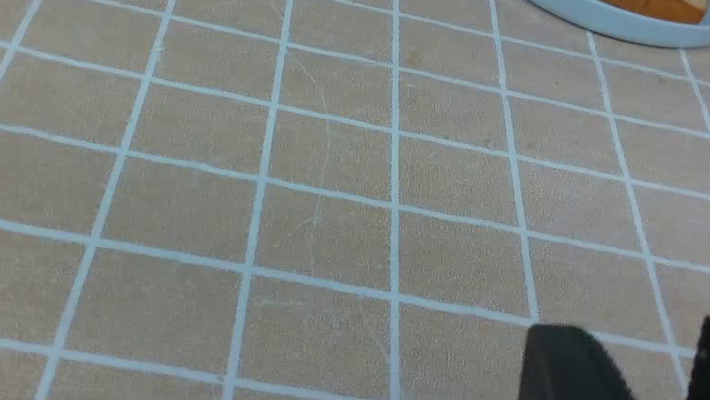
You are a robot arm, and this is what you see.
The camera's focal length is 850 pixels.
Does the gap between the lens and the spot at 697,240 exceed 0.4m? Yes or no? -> no
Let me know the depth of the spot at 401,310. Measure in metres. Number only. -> 0.275
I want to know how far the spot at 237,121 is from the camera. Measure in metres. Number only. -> 0.314
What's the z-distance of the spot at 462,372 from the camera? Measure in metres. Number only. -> 0.266
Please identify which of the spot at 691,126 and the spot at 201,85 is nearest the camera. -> spot at 201,85
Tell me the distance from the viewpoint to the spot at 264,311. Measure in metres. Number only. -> 0.260
